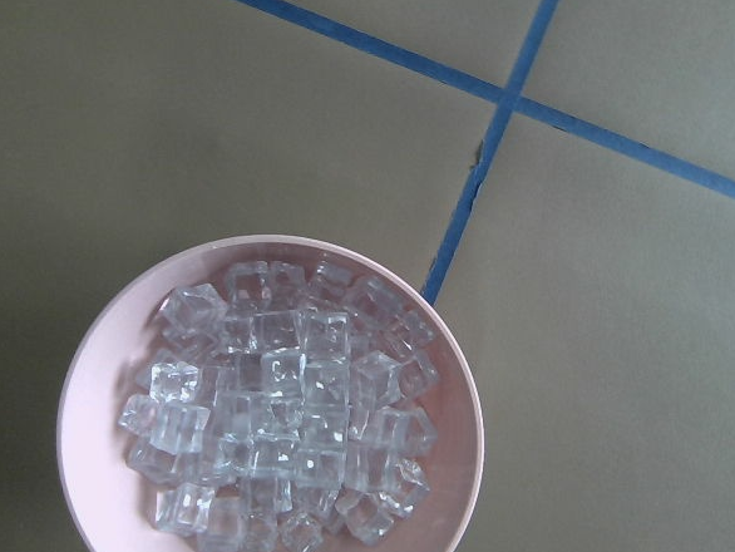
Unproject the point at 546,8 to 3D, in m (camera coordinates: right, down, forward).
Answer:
(0.109, -0.163, 0.348)

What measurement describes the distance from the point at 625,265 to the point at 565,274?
3.8 centimetres

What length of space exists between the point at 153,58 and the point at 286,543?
0.302m

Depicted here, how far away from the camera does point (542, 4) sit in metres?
0.348

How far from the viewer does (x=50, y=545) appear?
38.8 centimetres

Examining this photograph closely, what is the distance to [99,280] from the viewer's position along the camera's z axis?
0.371m

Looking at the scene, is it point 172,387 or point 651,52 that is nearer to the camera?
point 172,387

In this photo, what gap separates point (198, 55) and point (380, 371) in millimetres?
221

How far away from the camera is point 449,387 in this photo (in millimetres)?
307

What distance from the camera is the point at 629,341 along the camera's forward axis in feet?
1.204

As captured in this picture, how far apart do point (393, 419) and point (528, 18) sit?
252 millimetres

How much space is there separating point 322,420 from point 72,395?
0.406 ft

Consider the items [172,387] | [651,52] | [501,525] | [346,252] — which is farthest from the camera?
[501,525]

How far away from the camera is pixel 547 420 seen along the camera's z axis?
1.225 feet

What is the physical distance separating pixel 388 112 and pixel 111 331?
7.93 inches

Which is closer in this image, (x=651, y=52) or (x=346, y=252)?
(x=346, y=252)

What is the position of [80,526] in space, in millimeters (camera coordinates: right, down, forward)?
(-137, 120, 281)

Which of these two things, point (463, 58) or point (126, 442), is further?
point (463, 58)

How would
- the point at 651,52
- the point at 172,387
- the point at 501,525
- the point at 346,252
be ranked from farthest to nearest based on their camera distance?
1. the point at 501,525
2. the point at 651,52
3. the point at 172,387
4. the point at 346,252

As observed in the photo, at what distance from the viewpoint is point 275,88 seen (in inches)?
14.06

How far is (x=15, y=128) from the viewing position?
363 mm

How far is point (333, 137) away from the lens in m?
0.359

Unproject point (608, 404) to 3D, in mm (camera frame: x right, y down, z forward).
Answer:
(155, 83, 371)
